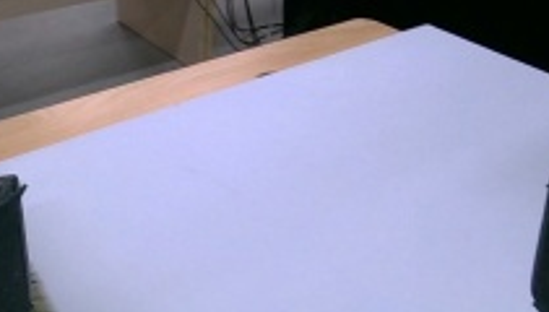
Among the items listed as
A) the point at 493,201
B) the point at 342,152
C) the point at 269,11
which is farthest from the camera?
the point at 269,11

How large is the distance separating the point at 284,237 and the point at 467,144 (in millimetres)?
219

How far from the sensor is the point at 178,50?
6.572 ft

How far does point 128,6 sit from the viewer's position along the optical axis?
2.140m

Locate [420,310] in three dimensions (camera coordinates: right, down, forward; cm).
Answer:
(8.9, 9.6, 35.6)

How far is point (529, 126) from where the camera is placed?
22.19 inches

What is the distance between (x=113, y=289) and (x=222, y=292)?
6.8 cm

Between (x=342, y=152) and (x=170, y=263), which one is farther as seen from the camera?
(x=342, y=152)

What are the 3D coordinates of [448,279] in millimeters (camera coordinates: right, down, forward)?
(113, 81, 381)

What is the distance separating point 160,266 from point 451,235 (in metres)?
0.210

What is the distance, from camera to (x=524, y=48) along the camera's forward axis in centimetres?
111.8

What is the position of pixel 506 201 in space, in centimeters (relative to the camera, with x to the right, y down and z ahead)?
(18.0, 3.6, 46.0)

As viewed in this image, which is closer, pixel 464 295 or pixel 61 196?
pixel 464 295

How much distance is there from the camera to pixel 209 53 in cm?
191.3

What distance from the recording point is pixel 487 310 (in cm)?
36.2

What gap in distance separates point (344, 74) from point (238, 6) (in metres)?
1.603

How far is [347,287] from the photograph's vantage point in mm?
365

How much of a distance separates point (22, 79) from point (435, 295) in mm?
1733

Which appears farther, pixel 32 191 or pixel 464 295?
pixel 32 191

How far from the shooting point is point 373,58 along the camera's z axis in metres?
0.663

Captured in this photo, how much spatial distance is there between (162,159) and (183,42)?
1.566 metres

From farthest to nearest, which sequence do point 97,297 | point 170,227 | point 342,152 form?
1. point 342,152
2. point 170,227
3. point 97,297

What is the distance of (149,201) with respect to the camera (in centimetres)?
41.5
